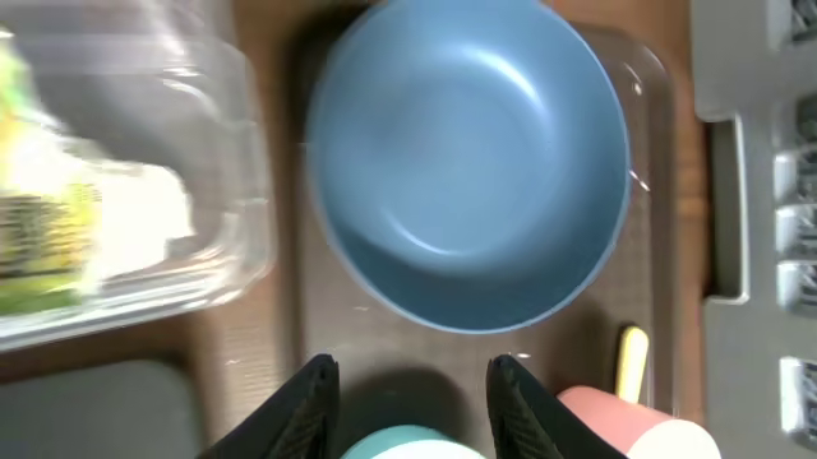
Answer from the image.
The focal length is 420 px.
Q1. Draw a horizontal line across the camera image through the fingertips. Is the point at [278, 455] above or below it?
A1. below

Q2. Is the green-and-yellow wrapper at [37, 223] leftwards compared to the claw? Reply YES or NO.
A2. YES

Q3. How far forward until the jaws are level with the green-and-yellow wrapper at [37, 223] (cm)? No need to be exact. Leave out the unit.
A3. 8

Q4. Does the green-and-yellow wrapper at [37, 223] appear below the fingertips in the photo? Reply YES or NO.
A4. NO

